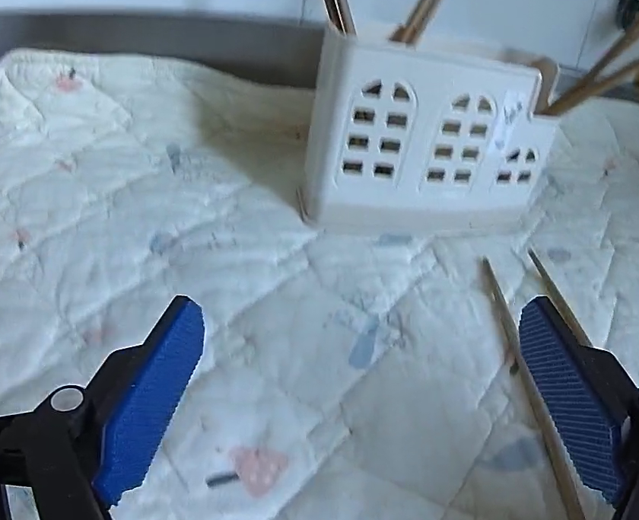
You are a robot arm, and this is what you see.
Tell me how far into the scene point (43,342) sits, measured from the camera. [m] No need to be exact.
Approximately 0.23 m
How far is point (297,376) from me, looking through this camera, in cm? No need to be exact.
Approximately 24 cm
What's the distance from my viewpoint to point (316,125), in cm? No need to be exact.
Approximately 32 cm
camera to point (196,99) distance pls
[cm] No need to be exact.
Approximately 40 cm
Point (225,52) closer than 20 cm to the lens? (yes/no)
No
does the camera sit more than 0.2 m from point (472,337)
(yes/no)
Yes
